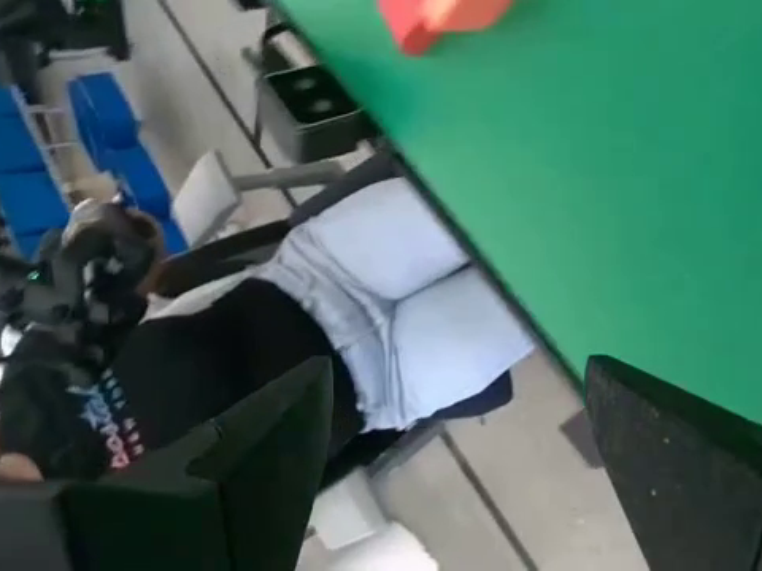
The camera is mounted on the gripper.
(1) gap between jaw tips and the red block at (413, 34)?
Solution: 172 mm
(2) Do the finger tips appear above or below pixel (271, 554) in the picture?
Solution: above
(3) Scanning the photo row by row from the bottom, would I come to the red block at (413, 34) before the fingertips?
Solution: no
